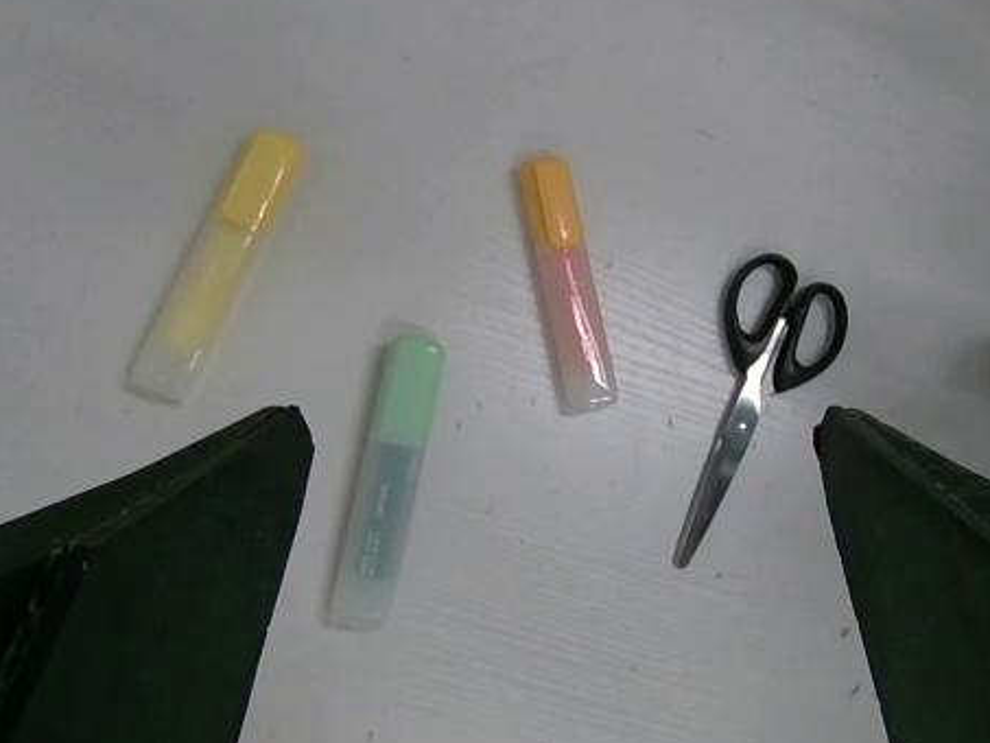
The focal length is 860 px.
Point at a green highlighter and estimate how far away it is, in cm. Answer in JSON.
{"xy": [383, 499], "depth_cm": 34.4}
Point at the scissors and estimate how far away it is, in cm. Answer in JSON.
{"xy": [761, 350], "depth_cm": 41.4}
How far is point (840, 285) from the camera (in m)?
0.439
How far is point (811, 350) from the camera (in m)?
0.425
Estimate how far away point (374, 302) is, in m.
0.368
